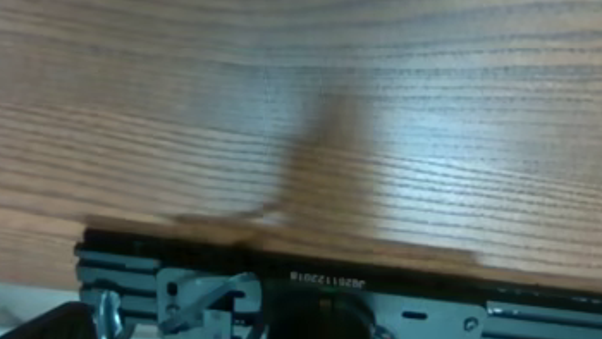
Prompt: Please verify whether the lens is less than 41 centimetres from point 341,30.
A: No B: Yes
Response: B

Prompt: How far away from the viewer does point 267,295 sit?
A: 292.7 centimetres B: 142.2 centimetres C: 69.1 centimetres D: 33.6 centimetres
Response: D

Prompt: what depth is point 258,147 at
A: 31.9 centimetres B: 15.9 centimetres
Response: A

